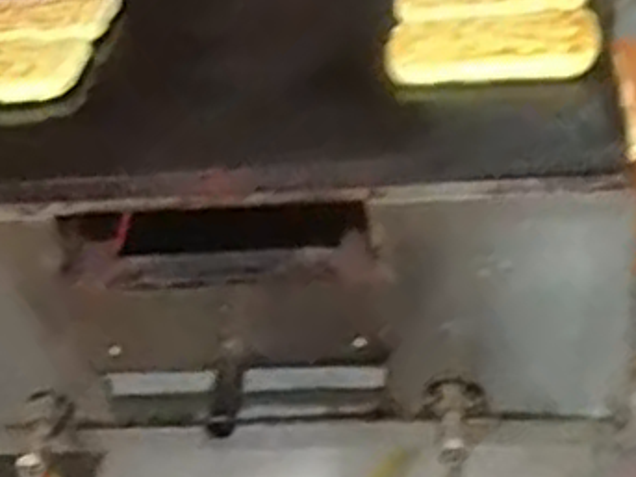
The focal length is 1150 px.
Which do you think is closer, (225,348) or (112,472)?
(225,348)

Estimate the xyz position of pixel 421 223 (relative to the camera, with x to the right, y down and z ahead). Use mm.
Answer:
(80, -11, 889)

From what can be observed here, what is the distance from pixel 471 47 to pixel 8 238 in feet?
1.366

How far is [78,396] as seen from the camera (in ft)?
3.415

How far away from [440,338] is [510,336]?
60 mm

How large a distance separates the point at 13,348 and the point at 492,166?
1.480ft

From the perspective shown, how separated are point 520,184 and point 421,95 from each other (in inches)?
5.27

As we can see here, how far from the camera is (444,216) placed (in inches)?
34.62

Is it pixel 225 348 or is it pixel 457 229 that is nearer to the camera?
pixel 457 229

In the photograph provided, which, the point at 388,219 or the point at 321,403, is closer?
the point at 388,219

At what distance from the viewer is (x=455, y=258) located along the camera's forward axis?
91.3 cm

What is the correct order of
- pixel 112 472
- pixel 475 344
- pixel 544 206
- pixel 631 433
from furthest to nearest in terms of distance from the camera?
pixel 112 472 > pixel 631 433 > pixel 475 344 > pixel 544 206

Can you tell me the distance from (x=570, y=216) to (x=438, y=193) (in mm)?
109

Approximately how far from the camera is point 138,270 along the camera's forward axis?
3.089 ft

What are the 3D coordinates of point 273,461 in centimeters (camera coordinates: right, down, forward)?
(-6.3, 31.3, 162.4)

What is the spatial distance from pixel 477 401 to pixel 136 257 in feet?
1.062

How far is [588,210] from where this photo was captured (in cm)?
88.7

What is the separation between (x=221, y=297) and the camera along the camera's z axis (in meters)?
0.959

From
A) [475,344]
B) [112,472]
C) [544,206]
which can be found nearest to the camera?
[544,206]

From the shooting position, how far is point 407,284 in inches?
37.24

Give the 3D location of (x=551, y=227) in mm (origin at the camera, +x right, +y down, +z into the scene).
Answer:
(182, -9, 897)

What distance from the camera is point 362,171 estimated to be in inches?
34.18

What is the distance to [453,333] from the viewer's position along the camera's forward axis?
3.152 ft
